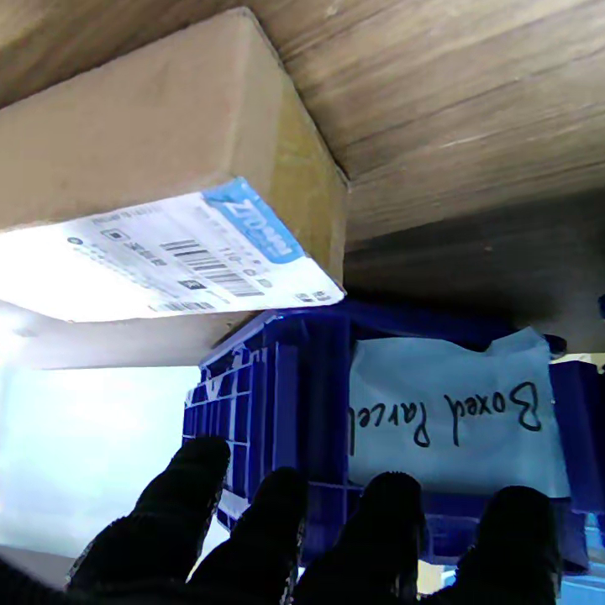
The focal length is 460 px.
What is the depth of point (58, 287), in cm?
15.3
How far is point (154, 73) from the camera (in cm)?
10.7
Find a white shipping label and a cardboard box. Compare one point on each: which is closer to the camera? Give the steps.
White shipping label: pixel (449, 414), depth ~ 27.0 cm
Cardboard box: pixel (128, 202), depth ~ 10.0 cm
Comparison: 10.0 < 27.0
Closer: cardboard box
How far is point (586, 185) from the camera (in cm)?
14.6
